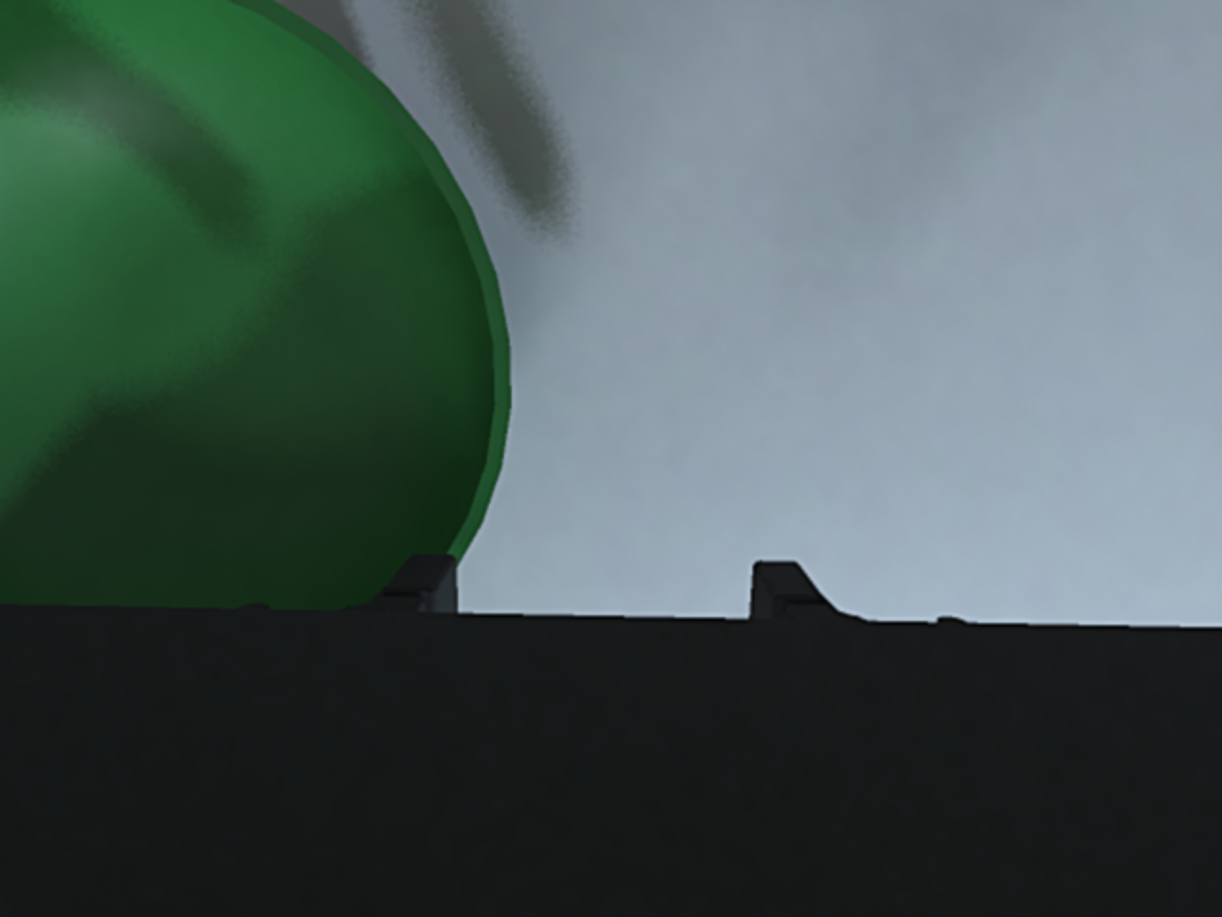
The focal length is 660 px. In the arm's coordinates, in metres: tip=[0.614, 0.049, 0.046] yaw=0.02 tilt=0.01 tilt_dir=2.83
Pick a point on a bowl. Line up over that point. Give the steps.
Bowl: pixel (230, 316)
Going straight down, the gripper lands at: (607, 520)
Gap right in the picture: about -0.085 m
Gap up in the picture: about 0.047 m
Picture right, in the arm's axes = (cos(yaw), sin(yaw)) = (cos(0.02), sin(0.02)) = (1.000, 0.020)
Picture up, in the arm's axes = (-sin(yaw), cos(yaw)) = (-0.020, 1.000)
Move = gap right * picture right + gap up * picture up = -0.085 * (1.000, 0.020) + 0.047 * (-0.020, 1.000) = (-0.086, 0.045) m
Goal = tip + move = (0.614, 0.049) + (-0.086, 0.045) = (0.528, 0.094) m
Length of the move = sqrt((-0.086)^2 + 0.045^2) = 0.097 m
Lined up to begin with (within 0.02 m)? 0.097 >= 0.02, so no
